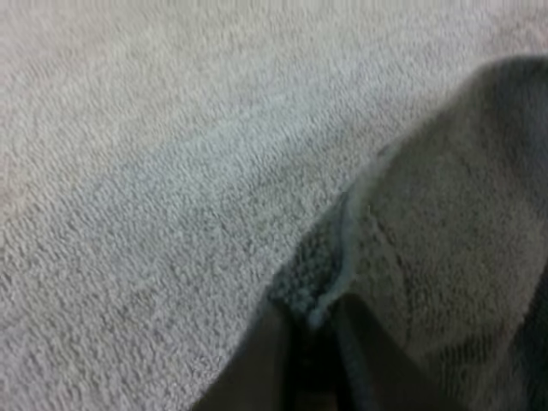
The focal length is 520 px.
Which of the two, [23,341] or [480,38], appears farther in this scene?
[480,38]

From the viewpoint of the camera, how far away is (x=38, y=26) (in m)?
0.204

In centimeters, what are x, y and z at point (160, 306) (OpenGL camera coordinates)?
(-4.2, -3.0, -17.5)

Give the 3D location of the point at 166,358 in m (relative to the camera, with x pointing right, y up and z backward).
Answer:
(-0.038, -0.046, -0.169)

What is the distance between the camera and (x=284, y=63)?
22.1cm

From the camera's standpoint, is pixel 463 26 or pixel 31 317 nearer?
pixel 31 317

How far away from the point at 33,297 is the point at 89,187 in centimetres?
4.1

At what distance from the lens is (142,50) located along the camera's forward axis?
0.210 m

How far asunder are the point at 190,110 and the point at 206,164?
24 millimetres

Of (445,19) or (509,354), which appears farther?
(445,19)

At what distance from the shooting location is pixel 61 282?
0.562 feet

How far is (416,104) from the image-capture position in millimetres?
227

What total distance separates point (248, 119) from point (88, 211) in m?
0.070

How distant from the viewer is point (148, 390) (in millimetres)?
165

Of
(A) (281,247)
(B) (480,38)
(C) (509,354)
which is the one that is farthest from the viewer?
(B) (480,38)

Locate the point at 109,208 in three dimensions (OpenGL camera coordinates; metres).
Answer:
(-0.062, 0.002, -0.184)

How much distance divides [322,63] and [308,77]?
0.40 inches

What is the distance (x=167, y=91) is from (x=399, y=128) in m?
0.096

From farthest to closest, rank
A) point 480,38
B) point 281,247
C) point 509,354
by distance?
point 480,38
point 281,247
point 509,354

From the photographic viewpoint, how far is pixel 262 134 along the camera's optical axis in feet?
0.678

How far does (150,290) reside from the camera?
0.176 m

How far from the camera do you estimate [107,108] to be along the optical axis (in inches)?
7.78

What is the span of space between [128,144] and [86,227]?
3.5cm
